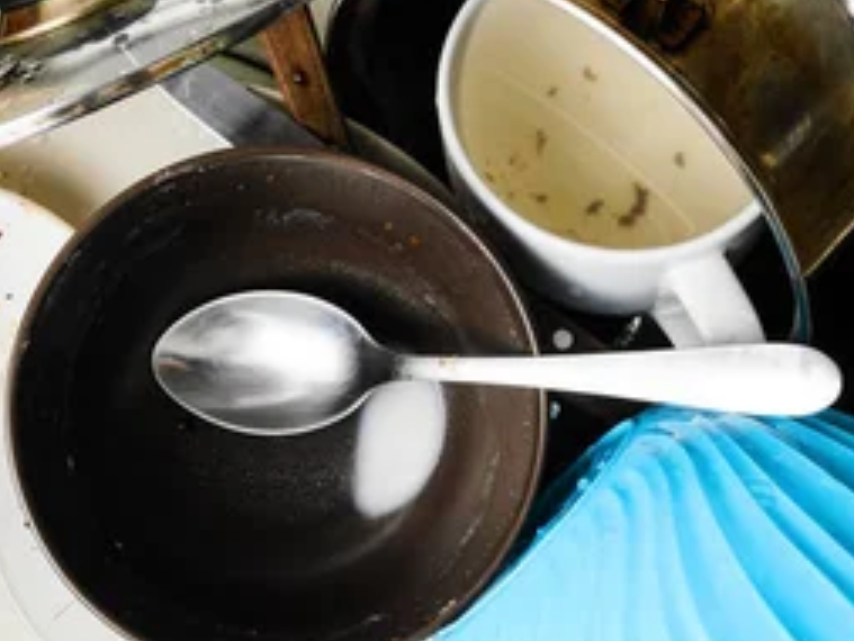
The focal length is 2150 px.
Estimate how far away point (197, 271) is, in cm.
64.4
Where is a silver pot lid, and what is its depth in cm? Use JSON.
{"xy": [89, 38], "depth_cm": 59.1}
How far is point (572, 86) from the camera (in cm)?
66.3
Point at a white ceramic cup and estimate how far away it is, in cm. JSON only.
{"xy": [612, 156], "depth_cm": 66.3}
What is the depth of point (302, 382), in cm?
62.3
